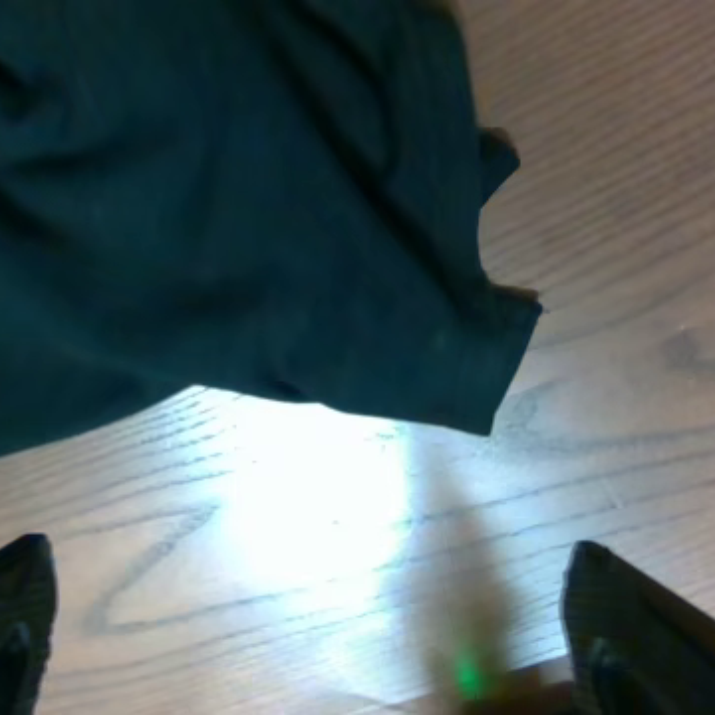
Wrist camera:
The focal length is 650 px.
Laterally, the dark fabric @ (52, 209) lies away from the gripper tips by 9.9cm left.
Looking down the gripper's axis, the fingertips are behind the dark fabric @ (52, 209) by 17.3cm.
